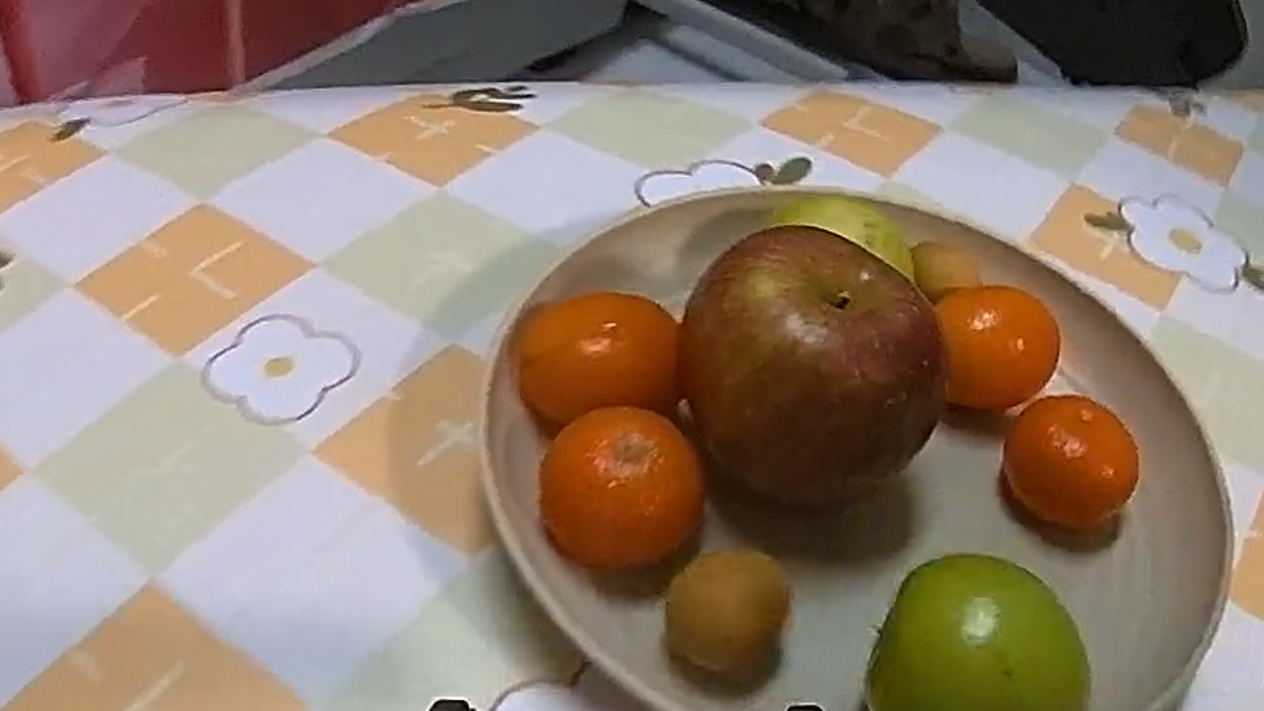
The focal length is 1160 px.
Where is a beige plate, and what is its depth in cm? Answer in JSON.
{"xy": [1149, 595], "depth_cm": 27.7}
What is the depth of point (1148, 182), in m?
0.43
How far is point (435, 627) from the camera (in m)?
0.27
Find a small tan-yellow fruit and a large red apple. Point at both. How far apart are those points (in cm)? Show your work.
Small tan-yellow fruit: at (725, 609), depth ≈ 24.4 cm
Large red apple: at (812, 356), depth ≈ 25.1 cm
Offset in the image plane ≈ 5.8 cm
Depth offset = 25.1 - 24.4 = 0.7 cm
Total distance = √(offset in the image plane² + depth offset²) = √(5.8² + 0.7²) = 5.8 cm
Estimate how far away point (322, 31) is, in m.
0.95
